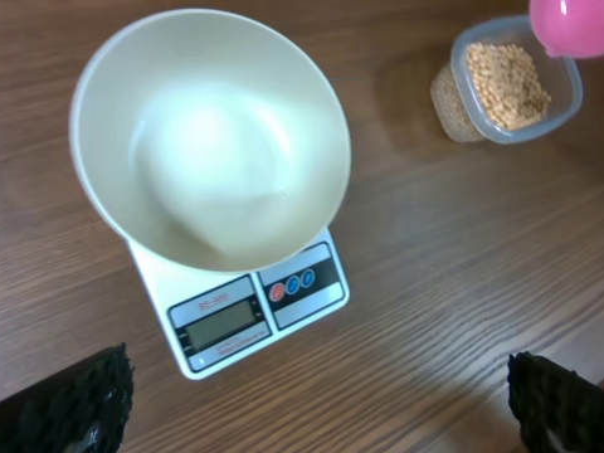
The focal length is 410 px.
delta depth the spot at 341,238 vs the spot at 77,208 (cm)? Around 6.8 centimetres, I think.
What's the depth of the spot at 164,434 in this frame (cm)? Around 31.6 centimetres.
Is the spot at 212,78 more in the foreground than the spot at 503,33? Yes
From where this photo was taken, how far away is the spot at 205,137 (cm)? The camera is 31.4 centimetres from the spot at 205,137.
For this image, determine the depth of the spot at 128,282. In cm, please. About 32.1 centimetres.
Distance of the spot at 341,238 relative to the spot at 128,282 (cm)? ~18.4 centimetres
